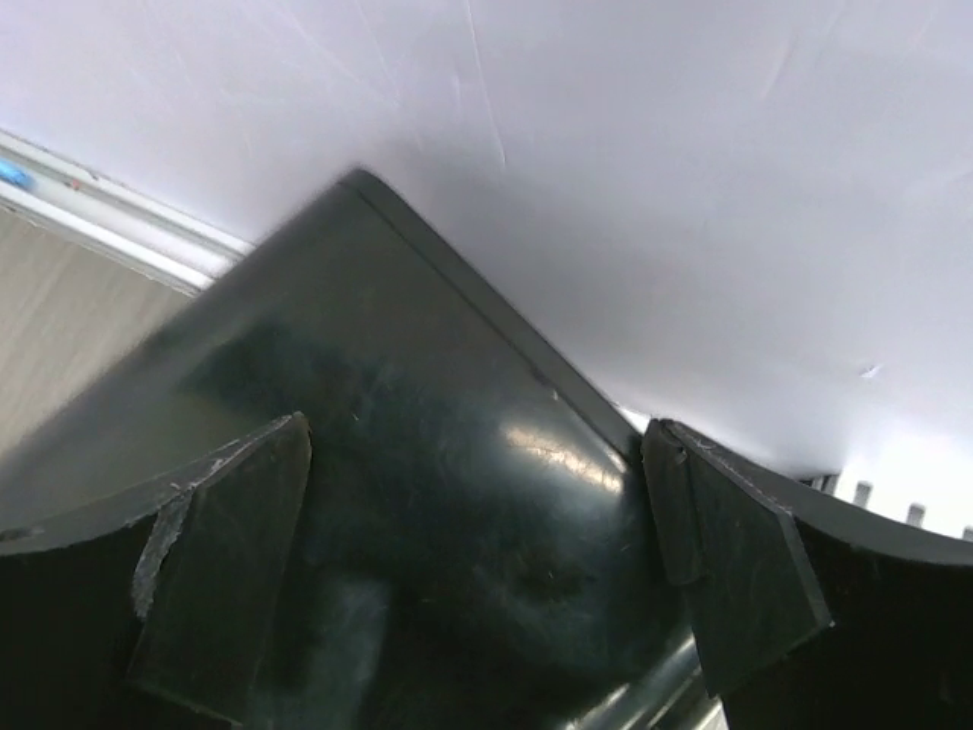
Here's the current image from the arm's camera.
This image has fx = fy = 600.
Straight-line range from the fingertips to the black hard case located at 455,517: 0.021 meters.
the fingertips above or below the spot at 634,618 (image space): Above.
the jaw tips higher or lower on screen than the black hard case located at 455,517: Higher.
